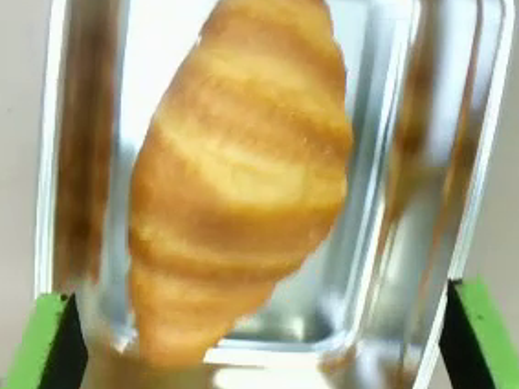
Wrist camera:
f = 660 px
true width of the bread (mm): 64
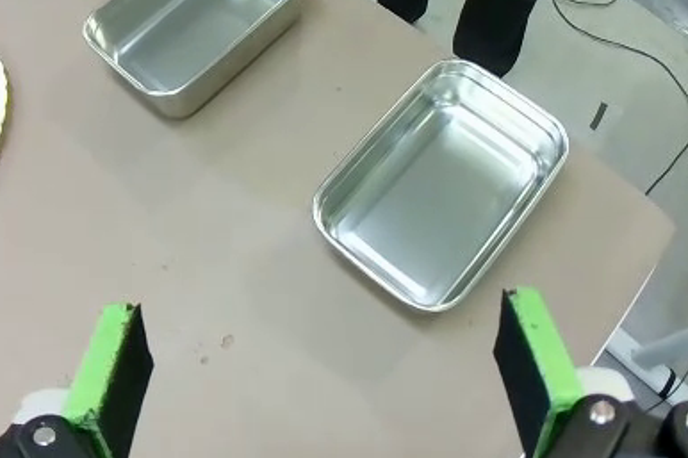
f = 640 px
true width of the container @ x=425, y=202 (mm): 182
